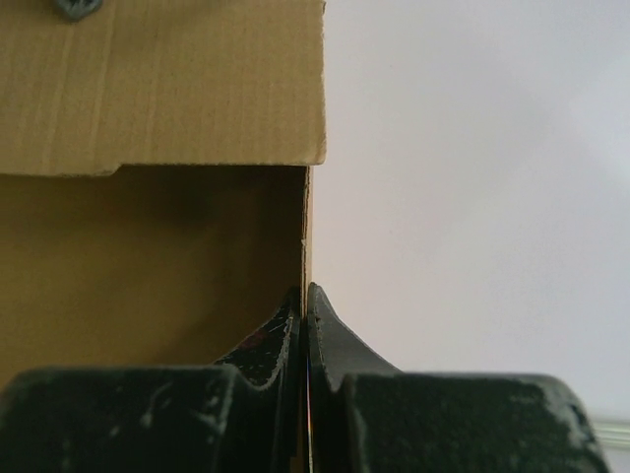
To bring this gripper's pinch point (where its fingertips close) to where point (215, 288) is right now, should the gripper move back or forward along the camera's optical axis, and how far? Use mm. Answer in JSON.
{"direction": "forward", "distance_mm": 49}

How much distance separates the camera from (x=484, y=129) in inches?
19.38

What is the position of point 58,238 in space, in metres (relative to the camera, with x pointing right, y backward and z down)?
(-0.140, -0.208, 0.000)

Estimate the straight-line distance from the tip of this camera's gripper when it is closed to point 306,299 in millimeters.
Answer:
22

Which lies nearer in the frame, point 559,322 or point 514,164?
point 514,164

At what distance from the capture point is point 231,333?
0.193 meters

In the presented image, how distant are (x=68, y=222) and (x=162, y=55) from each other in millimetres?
136

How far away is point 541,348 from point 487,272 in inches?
7.04

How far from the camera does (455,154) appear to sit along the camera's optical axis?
51.6 centimetres

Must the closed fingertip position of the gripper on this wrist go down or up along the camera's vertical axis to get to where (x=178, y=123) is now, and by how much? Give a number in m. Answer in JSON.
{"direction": "up", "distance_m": 0.054}

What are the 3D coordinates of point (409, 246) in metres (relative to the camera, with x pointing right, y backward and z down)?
(0.148, -0.602, 0.011)

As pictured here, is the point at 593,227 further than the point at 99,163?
Yes

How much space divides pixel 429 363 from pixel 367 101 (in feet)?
1.576

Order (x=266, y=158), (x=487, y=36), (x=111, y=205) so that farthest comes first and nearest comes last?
(x=487, y=36), (x=111, y=205), (x=266, y=158)

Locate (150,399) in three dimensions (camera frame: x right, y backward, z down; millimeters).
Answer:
(-14, -32, 13)

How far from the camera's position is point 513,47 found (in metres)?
0.442

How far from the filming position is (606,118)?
0.454 meters

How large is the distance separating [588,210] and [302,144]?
54.4 cm

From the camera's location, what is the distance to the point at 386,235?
601 mm

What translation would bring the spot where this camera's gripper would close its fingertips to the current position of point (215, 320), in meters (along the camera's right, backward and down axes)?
(-0.047, -0.047, 0.021)

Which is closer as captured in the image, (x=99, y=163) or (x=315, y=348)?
(x=315, y=348)

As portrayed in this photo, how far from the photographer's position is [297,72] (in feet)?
0.382

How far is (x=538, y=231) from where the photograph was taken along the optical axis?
54.1 cm

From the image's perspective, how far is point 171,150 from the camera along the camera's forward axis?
109 millimetres

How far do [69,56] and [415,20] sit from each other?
0.437m

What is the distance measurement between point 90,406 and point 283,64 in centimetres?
10.9

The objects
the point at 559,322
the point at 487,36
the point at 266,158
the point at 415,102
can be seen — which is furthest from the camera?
the point at 559,322
